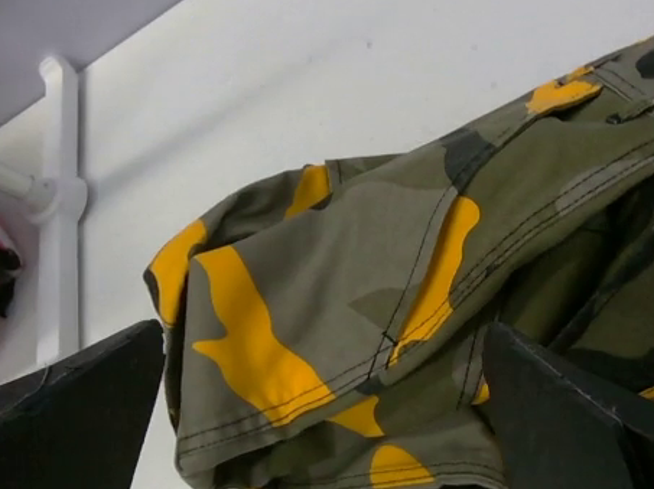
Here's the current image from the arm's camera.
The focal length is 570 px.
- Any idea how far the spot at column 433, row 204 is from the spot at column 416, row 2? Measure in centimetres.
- roughly 25.8 cm
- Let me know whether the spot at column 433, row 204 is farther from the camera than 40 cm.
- no
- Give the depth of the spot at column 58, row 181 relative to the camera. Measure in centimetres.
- roughly 52.7 cm
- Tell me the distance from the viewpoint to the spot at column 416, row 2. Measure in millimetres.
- roughly 462 mm
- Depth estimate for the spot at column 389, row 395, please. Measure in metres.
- roughly 0.287 m
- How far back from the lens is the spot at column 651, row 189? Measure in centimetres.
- roughly 24.7 cm
